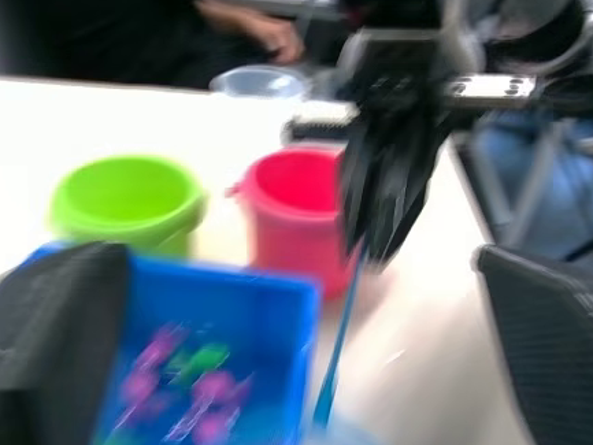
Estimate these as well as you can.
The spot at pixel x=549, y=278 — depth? 7.5 cm.
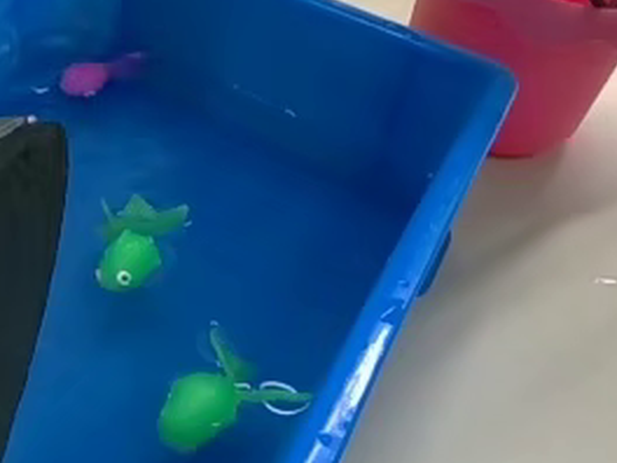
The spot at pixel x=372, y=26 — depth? 32.9 cm.
